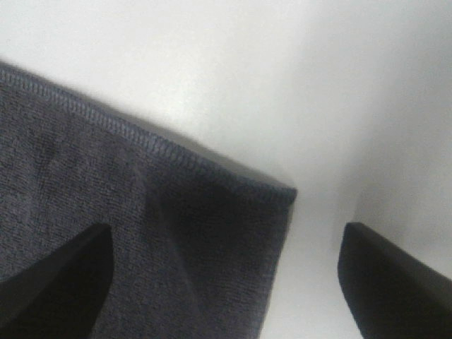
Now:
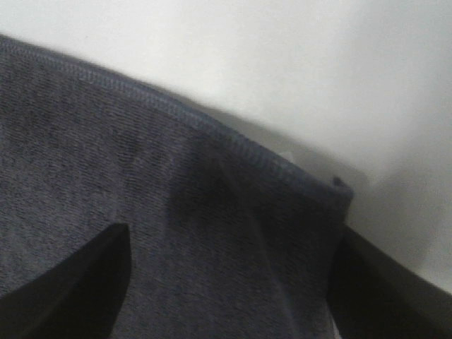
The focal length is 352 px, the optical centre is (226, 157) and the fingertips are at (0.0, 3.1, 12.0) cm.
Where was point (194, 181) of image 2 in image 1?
[108, 183]
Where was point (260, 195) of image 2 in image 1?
[174, 191]
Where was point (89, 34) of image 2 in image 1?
[11, 38]
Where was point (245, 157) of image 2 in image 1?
[163, 156]
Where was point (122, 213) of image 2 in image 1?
[36, 215]
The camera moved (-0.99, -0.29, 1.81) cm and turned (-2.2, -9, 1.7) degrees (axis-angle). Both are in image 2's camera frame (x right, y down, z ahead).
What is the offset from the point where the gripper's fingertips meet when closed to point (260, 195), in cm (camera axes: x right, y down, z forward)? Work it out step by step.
Same point in image 1: (174, 191)
Lens distortion: small
Without the rotation = (174, 191) rotated by (2.2, 9, -1.7) degrees = (231, 178)
Disparity in x = 231 - 260 = -29 px
Pixels from centre = 231 - 226 = 5 px
Depth = (focal length · move right - pixels from centre · move ahead) / disparity = (352 · (-0.99) - 5 · 1.81) / (-29) = (-348.48 - 9.05) / (-29) = -357.53 / (-29) = 12.3 cm
Right of the camera = (x - centre x) · depth / focal length = (260 - 226) · 12.3 / 352 = 1.2 cm
Down from the camera = (y - centre y) · depth / focal length = (195 - 157) · 12.3 / 352 = 1.3 cm
Offset = (right, down, depth) - fingertips = (1.2, 1.3, 12.3) - (0.0, 3.1, 12.0) = (1.2, -1.8, 0.3) cm
Between the fingers? maybe
